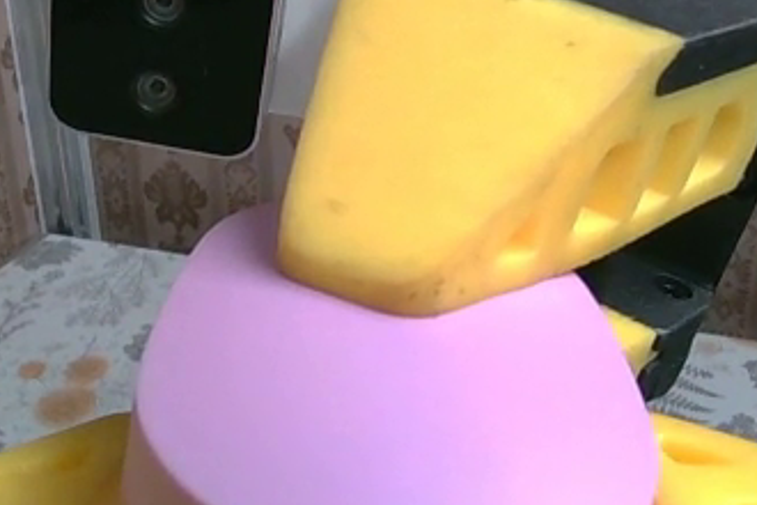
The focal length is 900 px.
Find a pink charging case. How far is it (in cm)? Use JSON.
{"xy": [363, 490], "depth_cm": 5.8}
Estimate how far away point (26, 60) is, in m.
0.827
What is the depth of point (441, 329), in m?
0.073
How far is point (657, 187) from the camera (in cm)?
9.7
